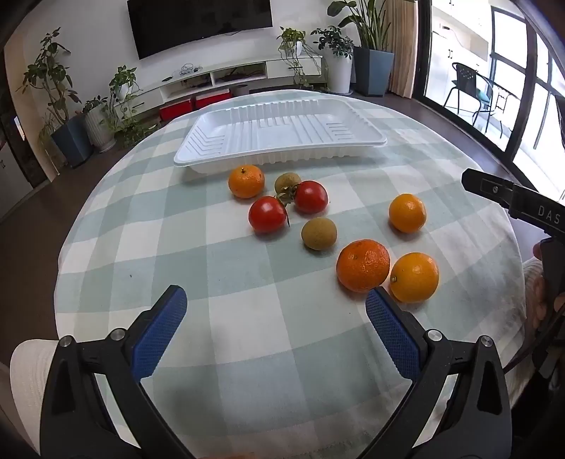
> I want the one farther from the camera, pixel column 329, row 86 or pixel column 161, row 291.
I think pixel column 329, row 86.
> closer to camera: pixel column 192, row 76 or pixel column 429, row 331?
Pixel column 429, row 331, it seems.
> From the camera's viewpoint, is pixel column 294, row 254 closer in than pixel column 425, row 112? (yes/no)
Yes
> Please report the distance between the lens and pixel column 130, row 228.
That's 9 inches.
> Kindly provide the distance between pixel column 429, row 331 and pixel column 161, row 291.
About 8 inches.
